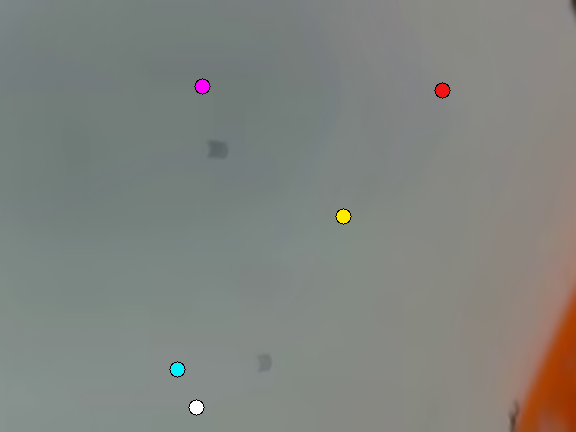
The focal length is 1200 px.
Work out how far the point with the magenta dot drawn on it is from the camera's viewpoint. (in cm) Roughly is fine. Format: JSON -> {"value_cm": 45}
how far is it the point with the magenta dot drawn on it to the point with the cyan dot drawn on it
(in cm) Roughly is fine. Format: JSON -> {"value_cm": 15}
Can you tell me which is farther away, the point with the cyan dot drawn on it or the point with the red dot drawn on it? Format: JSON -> {"value": "point with the cyan dot drawn on it"}
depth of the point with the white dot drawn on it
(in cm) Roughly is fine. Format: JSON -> {"value_cm": 56}
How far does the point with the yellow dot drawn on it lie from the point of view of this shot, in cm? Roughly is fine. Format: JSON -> {"value_cm": 49}
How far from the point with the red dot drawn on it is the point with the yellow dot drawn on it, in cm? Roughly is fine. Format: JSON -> {"value_cm": 7}
